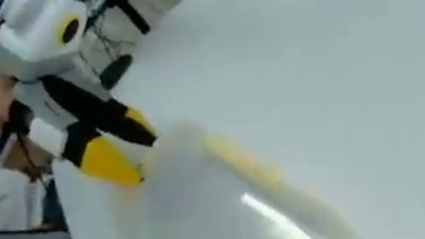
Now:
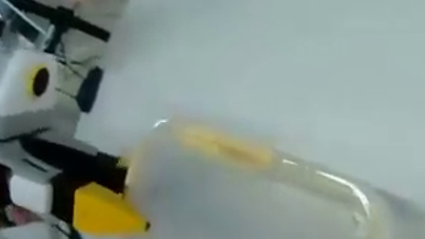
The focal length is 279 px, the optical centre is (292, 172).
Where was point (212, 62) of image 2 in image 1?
[236, 86]
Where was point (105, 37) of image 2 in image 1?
[145, 29]
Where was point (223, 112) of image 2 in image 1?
[232, 131]
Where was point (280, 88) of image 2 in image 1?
[287, 127]
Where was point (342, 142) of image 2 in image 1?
[325, 185]
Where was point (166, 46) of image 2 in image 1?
[199, 57]
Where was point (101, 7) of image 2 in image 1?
out of view
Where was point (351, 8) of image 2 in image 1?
[367, 77]
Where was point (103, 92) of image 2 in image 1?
[127, 76]
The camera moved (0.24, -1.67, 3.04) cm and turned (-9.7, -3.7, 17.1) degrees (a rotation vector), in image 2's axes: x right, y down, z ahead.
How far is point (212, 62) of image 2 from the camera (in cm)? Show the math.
In image 1: (236, 86)
Lens distortion: too large to triangulate
Estimated depth ≈ 27.2 cm
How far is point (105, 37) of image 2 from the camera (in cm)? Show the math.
In image 1: (145, 29)
Lens distortion: too large to triangulate
Estimated depth ≈ 65.4 cm
